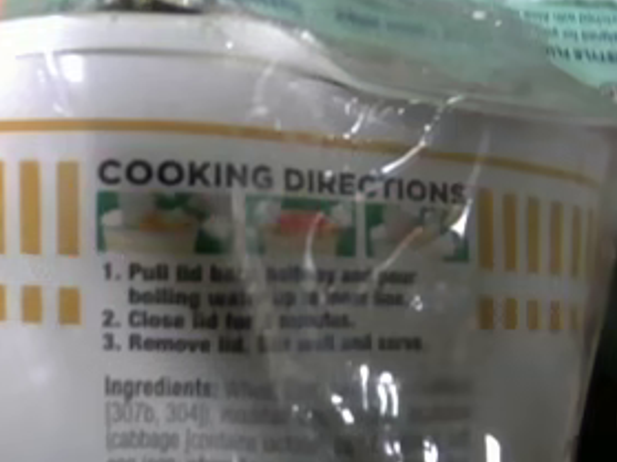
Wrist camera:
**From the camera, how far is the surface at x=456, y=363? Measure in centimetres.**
6.6 centimetres.

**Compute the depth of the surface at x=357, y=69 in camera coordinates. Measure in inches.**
2.5 inches.

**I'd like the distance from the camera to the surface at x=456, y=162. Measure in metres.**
0.065 metres.

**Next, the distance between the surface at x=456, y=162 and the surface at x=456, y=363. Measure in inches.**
0.7 inches.

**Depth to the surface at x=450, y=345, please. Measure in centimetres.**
6.5 centimetres.

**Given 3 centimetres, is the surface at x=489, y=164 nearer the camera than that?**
No.

